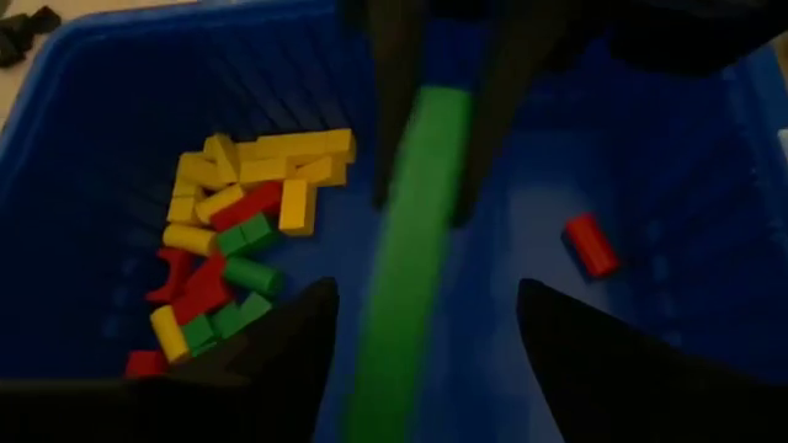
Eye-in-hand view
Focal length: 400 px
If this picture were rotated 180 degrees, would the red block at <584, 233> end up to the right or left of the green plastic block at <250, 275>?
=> left
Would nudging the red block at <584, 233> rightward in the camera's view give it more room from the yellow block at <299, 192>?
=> yes
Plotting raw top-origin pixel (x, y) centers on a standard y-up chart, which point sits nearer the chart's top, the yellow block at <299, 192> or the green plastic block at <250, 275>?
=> the green plastic block
